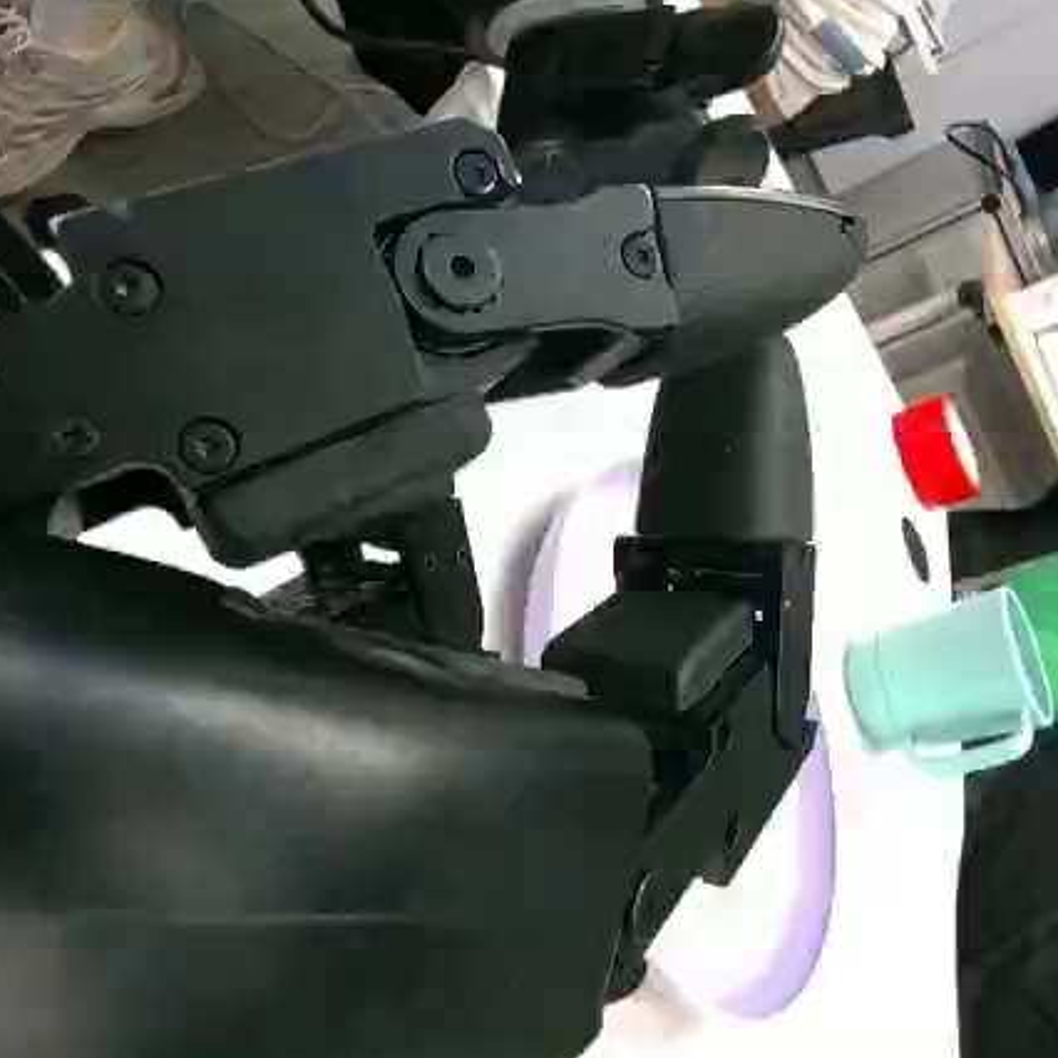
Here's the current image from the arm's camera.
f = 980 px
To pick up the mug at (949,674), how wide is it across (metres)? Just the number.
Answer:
0.111
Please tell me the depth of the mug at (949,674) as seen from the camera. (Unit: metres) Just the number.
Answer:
0.522
